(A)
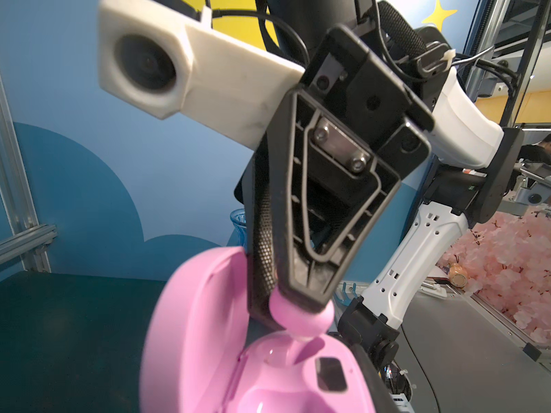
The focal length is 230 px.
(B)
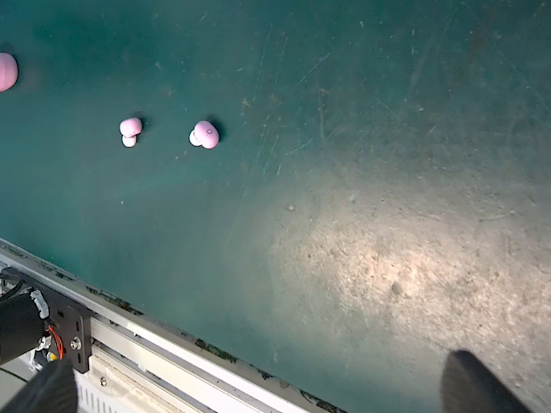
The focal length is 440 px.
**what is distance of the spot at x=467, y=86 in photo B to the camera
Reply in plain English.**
It's roughly 23.1cm from the lens.

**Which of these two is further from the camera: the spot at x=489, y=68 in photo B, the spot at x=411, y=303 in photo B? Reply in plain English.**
the spot at x=411, y=303 in photo B

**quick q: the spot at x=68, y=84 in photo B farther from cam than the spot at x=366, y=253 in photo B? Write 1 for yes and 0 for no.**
1

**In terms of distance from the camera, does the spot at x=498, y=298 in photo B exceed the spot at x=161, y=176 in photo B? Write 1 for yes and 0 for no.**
0

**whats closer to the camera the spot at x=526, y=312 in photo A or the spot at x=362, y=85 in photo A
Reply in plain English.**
It's the spot at x=362, y=85 in photo A.

